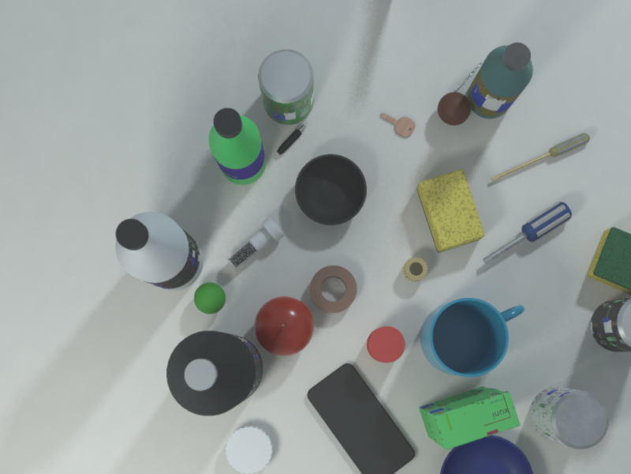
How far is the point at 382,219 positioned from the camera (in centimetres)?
129.2

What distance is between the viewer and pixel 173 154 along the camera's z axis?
1.302 m

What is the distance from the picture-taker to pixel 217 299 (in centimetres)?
124.4

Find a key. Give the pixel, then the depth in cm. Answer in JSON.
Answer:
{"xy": [401, 125], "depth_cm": 130.3}

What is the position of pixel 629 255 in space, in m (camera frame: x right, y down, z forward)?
(0.391, 0.023, 1.249)

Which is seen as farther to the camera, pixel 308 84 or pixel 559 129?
pixel 559 129

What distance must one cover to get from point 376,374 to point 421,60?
0.412 metres

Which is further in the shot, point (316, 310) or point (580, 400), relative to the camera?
point (316, 310)

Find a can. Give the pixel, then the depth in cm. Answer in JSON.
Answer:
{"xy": [286, 86], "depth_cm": 118.7}

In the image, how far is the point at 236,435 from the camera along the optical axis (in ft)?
4.067

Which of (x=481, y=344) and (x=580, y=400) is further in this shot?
(x=481, y=344)

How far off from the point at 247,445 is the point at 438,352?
266 millimetres

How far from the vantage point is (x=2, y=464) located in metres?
1.258

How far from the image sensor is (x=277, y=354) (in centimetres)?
122.9

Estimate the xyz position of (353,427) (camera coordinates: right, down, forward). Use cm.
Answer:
(4.8, 23.8, 125.4)

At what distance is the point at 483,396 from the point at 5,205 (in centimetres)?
65.1

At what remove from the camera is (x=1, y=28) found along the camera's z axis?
1.321 meters

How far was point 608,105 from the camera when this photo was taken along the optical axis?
1.309m

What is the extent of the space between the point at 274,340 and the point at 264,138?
10.62 inches
